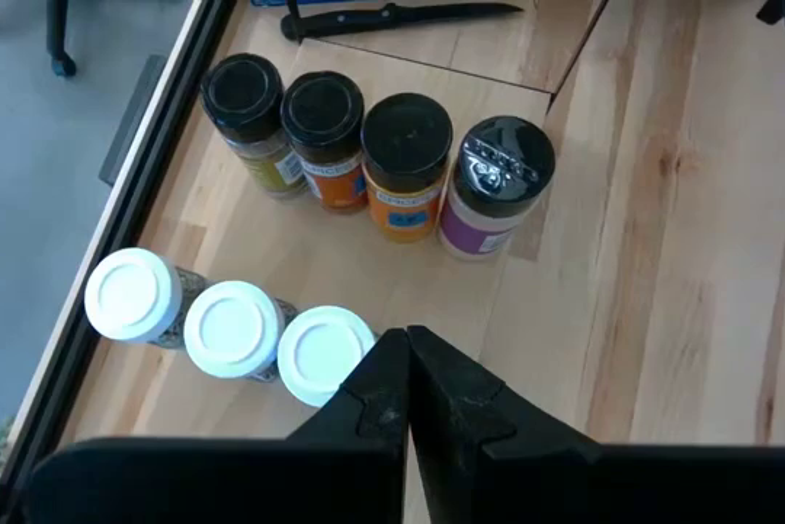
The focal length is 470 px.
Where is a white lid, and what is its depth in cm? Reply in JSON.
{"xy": [327, 341], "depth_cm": 21.1}
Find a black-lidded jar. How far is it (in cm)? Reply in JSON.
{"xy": [243, 88], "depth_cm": 24.7}
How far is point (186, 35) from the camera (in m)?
0.419
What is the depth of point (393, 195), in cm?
24.6
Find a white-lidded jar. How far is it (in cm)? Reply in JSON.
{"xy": [240, 319], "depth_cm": 21.6}
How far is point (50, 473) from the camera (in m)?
0.035
